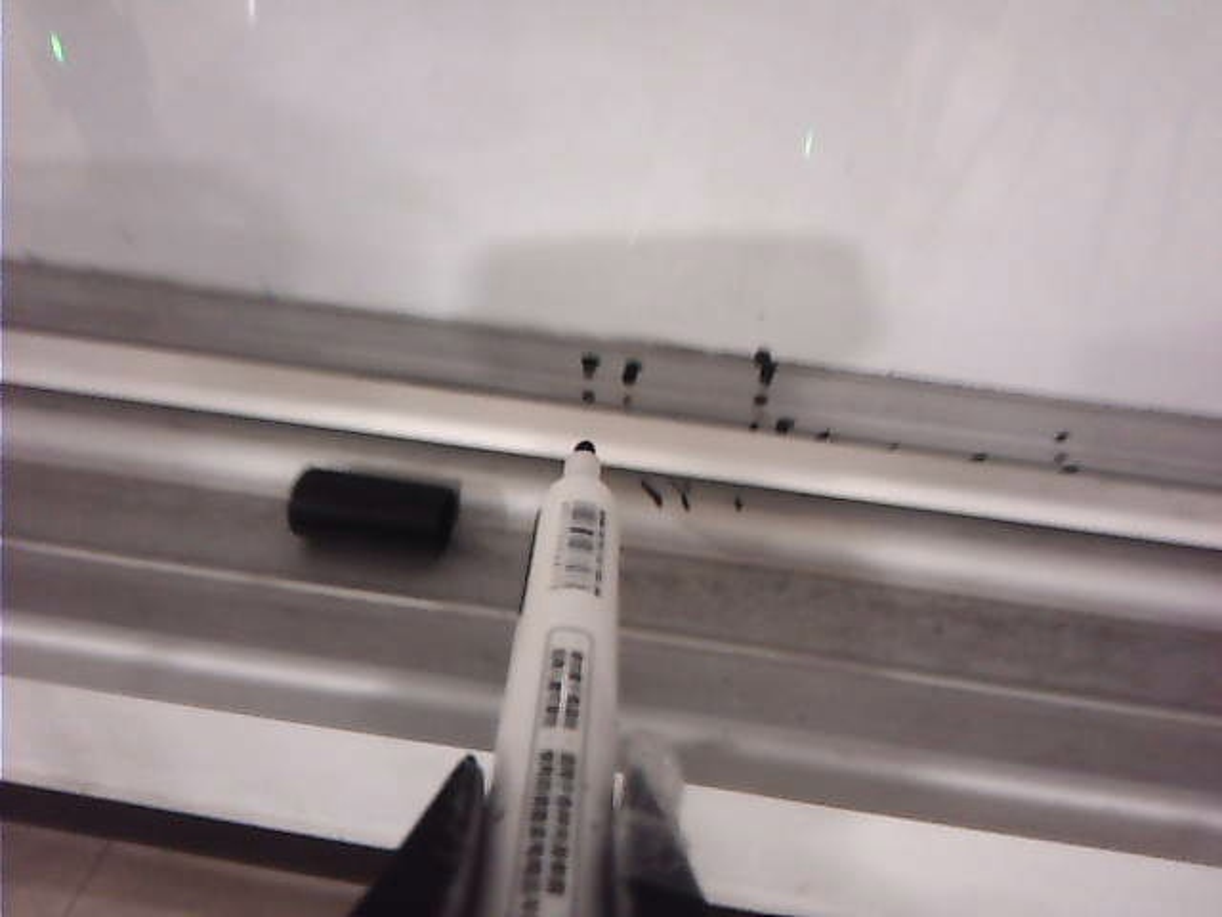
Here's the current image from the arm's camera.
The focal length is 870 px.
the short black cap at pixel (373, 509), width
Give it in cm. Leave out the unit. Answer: 1.7
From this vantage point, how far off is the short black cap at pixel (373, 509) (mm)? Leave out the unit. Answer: 181
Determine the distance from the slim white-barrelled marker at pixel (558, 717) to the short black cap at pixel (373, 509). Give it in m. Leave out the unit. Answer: 0.091
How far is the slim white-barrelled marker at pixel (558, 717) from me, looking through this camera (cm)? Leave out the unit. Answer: 10.4
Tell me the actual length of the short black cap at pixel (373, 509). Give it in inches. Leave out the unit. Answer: 1.4
